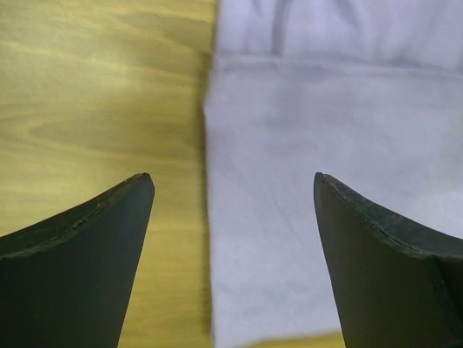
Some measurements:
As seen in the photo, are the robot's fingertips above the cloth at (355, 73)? No.
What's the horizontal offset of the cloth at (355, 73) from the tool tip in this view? Just about 9 cm right.
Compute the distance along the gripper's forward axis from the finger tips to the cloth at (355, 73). I'd say 12 cm.
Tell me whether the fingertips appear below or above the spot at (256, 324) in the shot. In the shot, the fingertips are above the spot at (256, 324).
